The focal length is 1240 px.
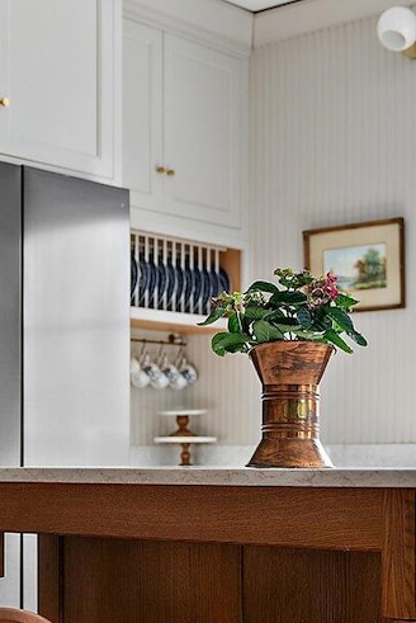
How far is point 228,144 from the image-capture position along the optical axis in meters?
5.43

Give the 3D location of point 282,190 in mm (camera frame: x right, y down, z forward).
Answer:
(320, -515, 5374)

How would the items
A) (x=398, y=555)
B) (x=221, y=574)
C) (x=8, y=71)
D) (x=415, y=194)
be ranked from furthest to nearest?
(x=415, y=194), (x=8, y=71), (x=221, y=574), (x=398, y=555)

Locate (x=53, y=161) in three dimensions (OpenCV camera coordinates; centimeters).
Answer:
(-51, -50, 425)

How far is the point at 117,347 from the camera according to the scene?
4.30m

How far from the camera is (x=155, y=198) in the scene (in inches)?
198

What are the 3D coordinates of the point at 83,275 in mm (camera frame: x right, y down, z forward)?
(-418, -117, 4214)

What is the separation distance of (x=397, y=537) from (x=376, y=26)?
348cm

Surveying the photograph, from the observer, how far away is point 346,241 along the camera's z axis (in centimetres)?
509

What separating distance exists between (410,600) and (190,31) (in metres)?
3.72

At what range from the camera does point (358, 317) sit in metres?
5.03

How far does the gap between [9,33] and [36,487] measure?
6.43ft

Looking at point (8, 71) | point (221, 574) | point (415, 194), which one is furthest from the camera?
point (415, 194)

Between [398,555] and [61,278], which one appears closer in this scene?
[398,555]

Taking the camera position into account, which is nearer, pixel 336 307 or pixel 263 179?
pixel 336 307

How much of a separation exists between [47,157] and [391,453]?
1740 millimetres

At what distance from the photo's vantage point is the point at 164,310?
506cm

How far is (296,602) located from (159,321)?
2669 millimetres

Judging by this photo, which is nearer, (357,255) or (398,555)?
(398,555)

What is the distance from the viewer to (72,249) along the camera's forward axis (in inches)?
165

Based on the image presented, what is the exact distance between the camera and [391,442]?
4835 millimetres

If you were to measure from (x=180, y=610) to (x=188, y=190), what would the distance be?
2.86 metres

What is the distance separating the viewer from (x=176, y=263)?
17.4ft
